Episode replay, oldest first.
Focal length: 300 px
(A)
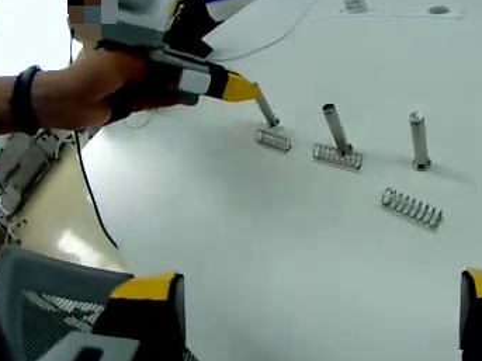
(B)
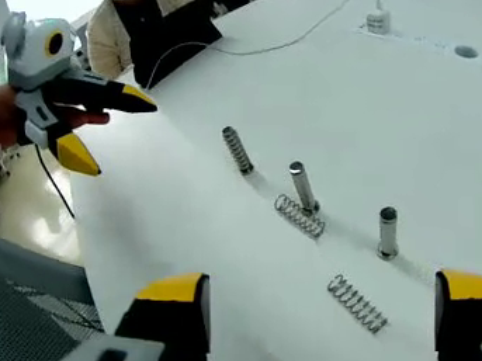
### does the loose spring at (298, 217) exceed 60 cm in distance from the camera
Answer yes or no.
No

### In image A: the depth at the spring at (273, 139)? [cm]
Roughly 34.3 cm

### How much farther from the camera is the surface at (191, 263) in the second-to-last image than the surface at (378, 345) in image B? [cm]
12.6 cm

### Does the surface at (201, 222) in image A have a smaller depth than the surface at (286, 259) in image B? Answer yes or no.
No

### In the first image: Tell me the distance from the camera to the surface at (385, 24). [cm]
Roughly 40.3 cm

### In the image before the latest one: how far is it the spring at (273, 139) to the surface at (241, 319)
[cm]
Roughly 20.4 cm

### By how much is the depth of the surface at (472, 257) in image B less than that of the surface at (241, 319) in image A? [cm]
5.8 cm

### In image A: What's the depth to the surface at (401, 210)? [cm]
Roughly 20.6 cm

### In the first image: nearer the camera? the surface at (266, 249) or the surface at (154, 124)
The surface at (266, 249)

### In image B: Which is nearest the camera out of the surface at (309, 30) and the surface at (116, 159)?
The surface at (116, 159)

